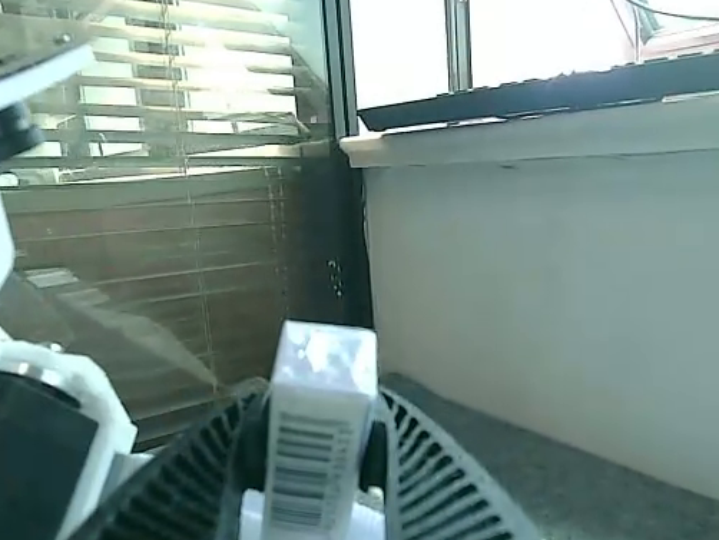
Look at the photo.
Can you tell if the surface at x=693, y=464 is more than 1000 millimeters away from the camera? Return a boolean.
false

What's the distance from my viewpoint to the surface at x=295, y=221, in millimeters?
Depth: 715 millimeters.

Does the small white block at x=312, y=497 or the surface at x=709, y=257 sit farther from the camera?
The more distant is the surface at x=709, y=257.

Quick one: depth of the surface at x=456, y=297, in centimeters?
It's about 64.1 centimeters away.

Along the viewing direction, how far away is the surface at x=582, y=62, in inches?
It's roughly 35.7 inches from the lens.

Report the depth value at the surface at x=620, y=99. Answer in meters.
It's about 0.426 meters away.

